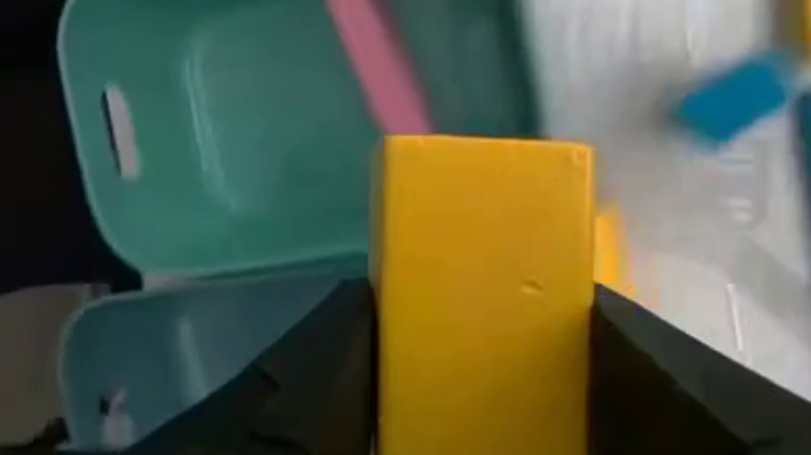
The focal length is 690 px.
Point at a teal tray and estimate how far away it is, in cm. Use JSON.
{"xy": [230, 109], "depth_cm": 28.1}
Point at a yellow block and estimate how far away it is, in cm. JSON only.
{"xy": [479, 337], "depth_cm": 9.0}
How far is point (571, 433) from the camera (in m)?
0.09
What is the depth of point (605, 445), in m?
0.09
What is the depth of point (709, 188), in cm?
23.2
